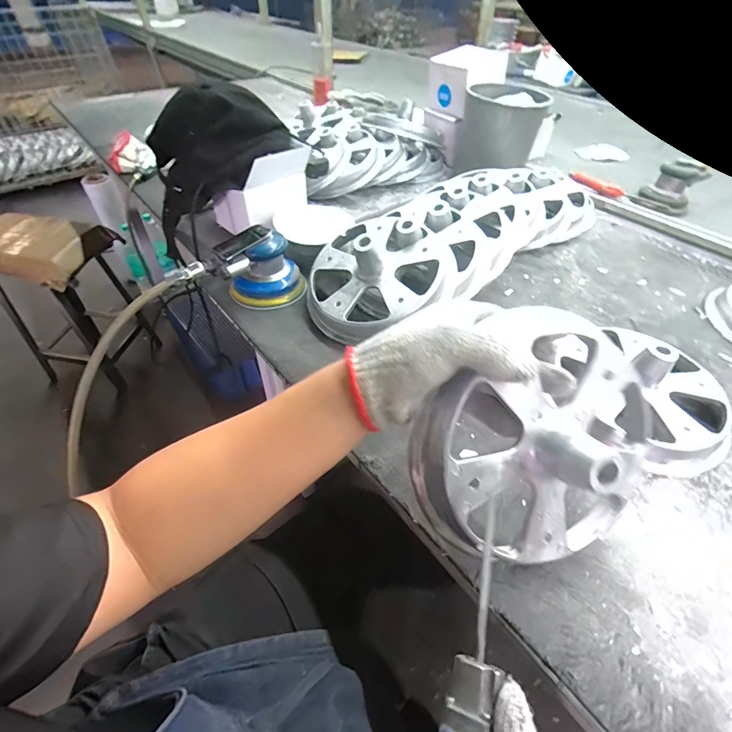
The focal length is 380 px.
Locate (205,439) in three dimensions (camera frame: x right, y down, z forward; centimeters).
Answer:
(-13.2, 6.0, 31.5)

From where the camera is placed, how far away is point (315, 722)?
355 mm

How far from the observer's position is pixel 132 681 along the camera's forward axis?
1.151 feet

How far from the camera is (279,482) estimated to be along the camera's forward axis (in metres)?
0.308

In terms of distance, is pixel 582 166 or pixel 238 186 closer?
pixel 238 186

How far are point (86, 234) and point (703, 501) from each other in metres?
1.376

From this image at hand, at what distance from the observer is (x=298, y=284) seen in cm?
58.5

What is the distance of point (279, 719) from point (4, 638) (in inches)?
10.55

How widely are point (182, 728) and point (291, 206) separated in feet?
2.212

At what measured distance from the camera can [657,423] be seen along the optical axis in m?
0.412

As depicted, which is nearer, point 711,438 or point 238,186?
point 711,438

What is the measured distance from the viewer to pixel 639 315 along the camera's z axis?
58.3cm

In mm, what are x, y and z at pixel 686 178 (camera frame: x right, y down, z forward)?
(658, -385, 785)

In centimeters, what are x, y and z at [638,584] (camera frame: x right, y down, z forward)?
(23.6, 18.9, 33.1)

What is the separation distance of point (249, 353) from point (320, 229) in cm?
35.5

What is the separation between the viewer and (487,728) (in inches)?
7.81

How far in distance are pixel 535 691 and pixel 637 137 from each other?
150.0 centimetres

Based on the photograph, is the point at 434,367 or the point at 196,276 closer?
the point at 434,367

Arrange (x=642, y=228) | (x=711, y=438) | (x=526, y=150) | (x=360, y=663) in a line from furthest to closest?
(x=526, y=150)
(x=642, y=228)
(x=360, y=663)
(x=711, y=438)

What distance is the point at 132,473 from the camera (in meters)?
0.306

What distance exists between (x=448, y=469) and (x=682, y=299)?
586 mm

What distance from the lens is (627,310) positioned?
0.589 metres

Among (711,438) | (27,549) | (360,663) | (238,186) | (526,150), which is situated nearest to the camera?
(27,549)
